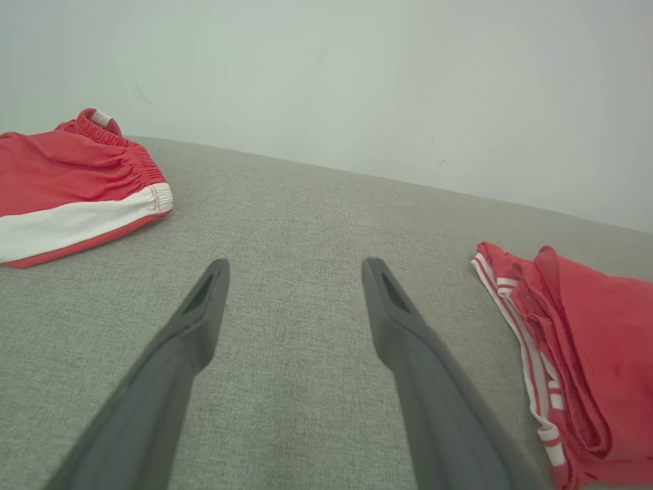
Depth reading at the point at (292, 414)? 175 millimeters
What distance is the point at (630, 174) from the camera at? 691 millimeters
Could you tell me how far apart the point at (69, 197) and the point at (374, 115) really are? 508 millimeters
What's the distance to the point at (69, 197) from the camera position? 235 millimeters
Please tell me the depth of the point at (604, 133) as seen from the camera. 646 millimeters
